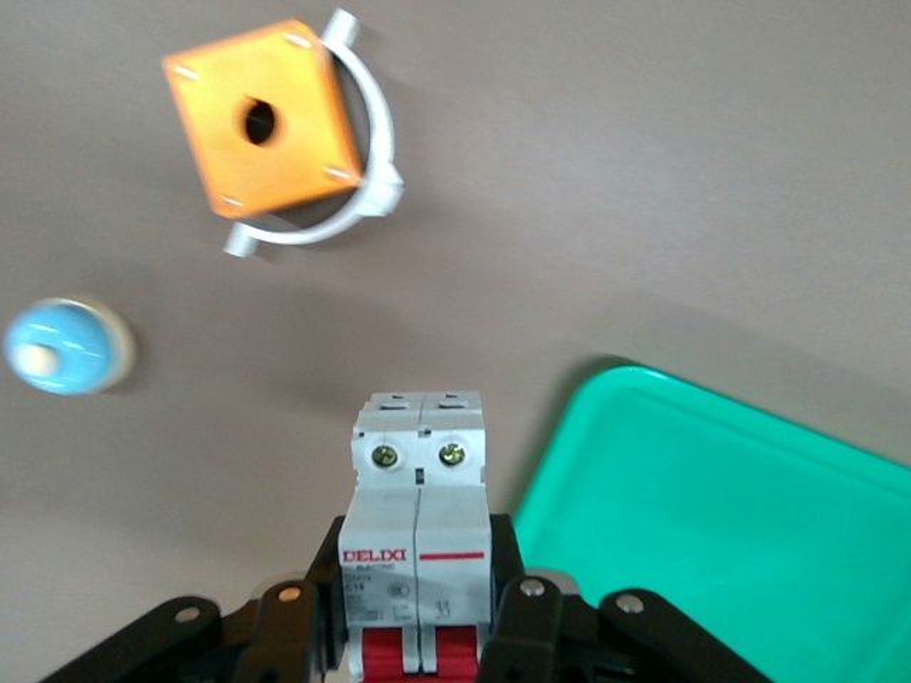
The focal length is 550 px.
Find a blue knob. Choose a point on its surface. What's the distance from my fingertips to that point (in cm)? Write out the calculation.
Where the fingertips would meet: pixel (422, 544), depth ≈ 16.4 cm
Blue knob: pixel (60, 347), depth ≈ 33.0 cm
Forward = object depth - fingertip depth = 33.0 - 16.4 = 16.6 cm
Right of the fingertips ≈ -23.0 cm
Down from the fingertips ≈ -5.7 cm
Straight-line distance = √(forward² + right² + down²) = √(16.6² + (-23.0)² + (-5.7)²) = 28.9 cm
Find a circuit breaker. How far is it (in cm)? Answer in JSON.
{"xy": [419, 534], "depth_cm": 12.9}
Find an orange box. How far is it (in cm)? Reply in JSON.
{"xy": [264, 120], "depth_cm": 27.2}
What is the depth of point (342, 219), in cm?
33.2
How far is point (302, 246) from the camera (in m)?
0.345
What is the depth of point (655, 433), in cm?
36.6
